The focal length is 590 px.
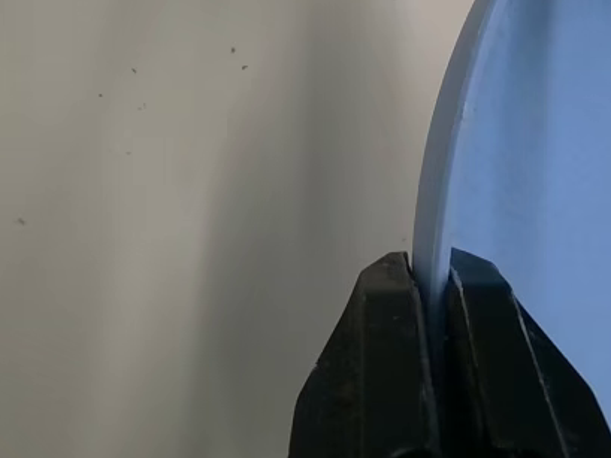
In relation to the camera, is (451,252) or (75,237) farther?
(75,237)

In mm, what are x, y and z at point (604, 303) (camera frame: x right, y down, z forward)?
(66, 17, 125)

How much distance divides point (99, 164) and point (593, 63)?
0.13 m

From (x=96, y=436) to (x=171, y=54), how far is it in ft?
0.37

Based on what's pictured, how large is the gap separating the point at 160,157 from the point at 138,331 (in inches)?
2.05

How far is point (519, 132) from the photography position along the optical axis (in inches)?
4.44

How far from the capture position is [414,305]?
74 mm

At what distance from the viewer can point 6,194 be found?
154 millimetres

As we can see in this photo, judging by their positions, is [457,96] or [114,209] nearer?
[457,96]

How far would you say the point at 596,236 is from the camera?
0.12 m

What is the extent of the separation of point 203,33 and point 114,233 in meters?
0.08

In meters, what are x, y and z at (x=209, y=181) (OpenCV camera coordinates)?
(-0.030, -0.015, 0.193)

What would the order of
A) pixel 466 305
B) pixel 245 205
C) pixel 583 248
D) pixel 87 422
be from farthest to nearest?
pixel 245 205 > pixel 87 422 > pixel 583 248 > pixel 466 305

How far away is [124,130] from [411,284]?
0.12 meters

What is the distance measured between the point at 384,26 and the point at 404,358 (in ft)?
0.75

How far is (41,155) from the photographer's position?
16.0cm

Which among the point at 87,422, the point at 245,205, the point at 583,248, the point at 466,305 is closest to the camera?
the point at 466,305

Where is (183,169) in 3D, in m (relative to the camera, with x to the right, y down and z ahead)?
(-0.037, -0.018, 0.187)

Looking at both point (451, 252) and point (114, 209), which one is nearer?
point (451, 252)

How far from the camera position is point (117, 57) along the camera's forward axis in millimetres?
179

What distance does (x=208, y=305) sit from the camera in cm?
18.4

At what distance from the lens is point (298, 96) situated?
0.738 feet

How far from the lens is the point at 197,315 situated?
18.1 centimetres
